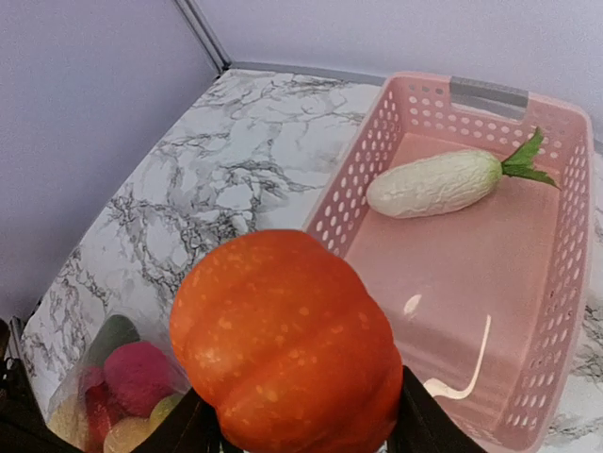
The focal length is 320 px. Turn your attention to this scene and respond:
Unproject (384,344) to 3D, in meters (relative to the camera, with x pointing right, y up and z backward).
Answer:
(0.022, -0.029, -0.073)

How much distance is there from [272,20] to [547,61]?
1.414ft

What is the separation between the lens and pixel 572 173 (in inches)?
8.77

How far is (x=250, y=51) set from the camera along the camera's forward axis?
598mm

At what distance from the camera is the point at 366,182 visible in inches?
12.13

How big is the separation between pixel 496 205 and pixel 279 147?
0.918ft

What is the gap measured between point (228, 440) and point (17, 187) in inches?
24.54

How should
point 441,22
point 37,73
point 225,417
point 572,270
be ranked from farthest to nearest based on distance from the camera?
point 37,73, point 441,22, point 572,270, point 225,417

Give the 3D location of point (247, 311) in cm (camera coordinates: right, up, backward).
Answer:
(-1.0, -1.9, -6.8)

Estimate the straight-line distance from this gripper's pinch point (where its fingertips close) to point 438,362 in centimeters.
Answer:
19.1

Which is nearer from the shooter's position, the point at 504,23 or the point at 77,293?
the point at 504,23

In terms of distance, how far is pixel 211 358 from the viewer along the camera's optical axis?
65 mm

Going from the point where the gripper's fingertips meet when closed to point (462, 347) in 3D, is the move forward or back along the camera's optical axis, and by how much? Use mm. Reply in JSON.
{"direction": "forward", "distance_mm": 136}

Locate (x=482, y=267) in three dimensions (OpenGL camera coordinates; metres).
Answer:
(0.168, -0.039, -0.255)

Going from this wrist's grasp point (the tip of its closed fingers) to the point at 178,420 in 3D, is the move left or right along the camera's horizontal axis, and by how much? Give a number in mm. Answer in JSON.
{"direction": "left", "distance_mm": 30}

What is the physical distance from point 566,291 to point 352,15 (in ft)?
1.373

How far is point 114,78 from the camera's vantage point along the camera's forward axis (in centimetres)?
51.7

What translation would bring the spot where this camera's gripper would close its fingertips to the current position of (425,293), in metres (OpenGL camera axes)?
(0.112, -0.009, -0.171)

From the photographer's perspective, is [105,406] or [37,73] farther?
[37,73]

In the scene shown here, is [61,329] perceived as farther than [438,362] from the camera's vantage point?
Yes

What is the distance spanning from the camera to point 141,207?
47.8 cm

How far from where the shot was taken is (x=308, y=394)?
2.39 inches

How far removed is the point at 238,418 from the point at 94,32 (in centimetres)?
65.6

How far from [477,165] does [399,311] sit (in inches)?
5.72

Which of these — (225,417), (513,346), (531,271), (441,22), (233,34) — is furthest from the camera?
(233,34)

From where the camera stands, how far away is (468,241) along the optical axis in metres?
0.272

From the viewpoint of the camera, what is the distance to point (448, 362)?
0.229 m
